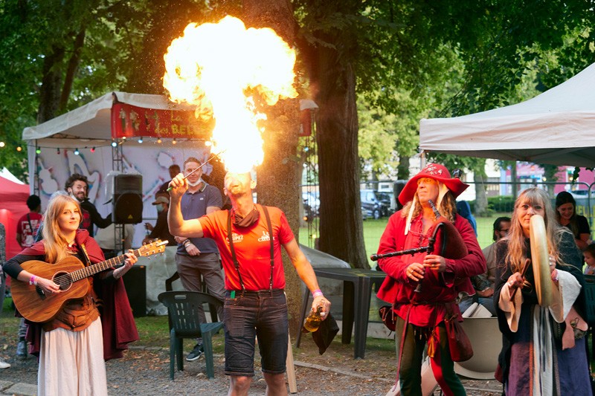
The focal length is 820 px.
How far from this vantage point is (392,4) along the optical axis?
52.6ft

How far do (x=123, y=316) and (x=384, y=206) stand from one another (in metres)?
26.7

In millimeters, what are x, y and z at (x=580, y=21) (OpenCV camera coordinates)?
(4582, -2866, 13266)

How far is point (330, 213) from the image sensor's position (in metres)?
15.5

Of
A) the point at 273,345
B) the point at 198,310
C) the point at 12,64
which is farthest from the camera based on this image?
the point at 12,64

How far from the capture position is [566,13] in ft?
43.3

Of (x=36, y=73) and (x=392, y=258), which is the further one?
(x=36, y=73)

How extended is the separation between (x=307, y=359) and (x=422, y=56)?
10636mm

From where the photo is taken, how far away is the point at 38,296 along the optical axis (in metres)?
6.50

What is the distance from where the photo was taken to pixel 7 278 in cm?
1423

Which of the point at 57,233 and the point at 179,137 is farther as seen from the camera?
the point at 179,137

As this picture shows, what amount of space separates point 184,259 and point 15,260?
320 centimetres

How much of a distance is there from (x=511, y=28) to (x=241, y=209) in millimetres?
9703

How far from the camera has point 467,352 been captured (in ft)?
18.8

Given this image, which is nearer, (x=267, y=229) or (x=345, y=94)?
(x=267, y=229)

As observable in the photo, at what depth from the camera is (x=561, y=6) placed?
13.3 m

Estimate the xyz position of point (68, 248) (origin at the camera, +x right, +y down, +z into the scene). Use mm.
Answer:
(-1824, 403, 6535)

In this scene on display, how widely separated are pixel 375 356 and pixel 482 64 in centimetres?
804

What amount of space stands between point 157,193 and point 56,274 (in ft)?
23.0

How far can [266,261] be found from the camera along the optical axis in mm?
5797

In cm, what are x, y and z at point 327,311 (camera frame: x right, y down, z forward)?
(22, 81, 586)

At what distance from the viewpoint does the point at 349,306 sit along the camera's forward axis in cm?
990

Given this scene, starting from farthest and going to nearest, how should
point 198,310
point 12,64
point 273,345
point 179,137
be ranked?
1. point 12,64
2. point 179,137
3. point 198,310
4. point 273,345
